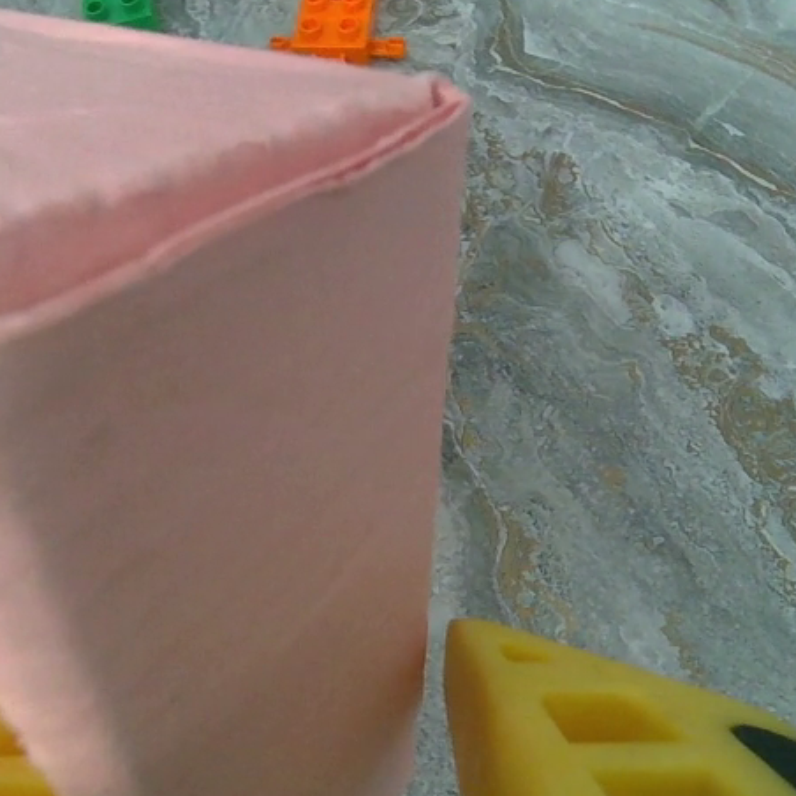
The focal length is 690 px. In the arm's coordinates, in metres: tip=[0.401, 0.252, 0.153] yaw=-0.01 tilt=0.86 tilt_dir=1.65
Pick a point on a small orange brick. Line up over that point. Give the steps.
Small orange brick: pixel (340, 13)
Going straight down, the gripper lands at: (328, 657)
Offset right in the picture ≈ 0.000 m
Offset up in the picture ≈ 0.264 m
Picture right, in the arm's axes = (cos(yaw), sin(yaw)) = (cos(-0.01), sin(-0.01)) = (1.000, -0.010)
Picture up, in the arm's axes = (-sin(yaw), cos(yaw)) = (0.010, 1.000)
Move = offset right * picture right + offset up * picture up = 0.000 * (1.000, -0.010) + 0.264 * (0.010, 1.000) = (0.003, 0.264) m
Target = tip + move = (0.401, 0.252) + (0.003, 0.264) = (0.404, 0.516) m
Length of the move = sqrt(0.003^2 + 0.264^2) = 0.264 m
Lined up already (within 0.02 m)? 0.264 >= 0.02, so no
